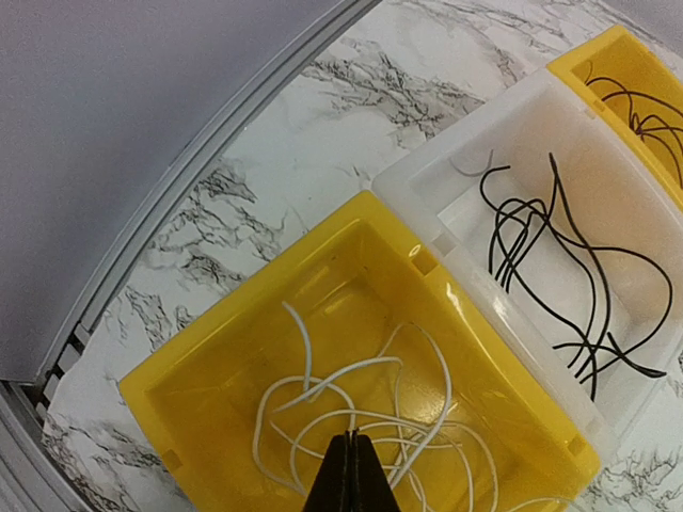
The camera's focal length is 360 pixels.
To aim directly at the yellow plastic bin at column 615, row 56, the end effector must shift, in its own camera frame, up.
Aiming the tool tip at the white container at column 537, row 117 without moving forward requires 9.7 cm to the right and 8.9 cm up.
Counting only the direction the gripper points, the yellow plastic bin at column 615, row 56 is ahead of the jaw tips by 15.9 cm.
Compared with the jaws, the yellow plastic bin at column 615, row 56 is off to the right.
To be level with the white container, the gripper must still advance 11.5 cm.
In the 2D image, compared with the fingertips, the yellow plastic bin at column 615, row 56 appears higher.
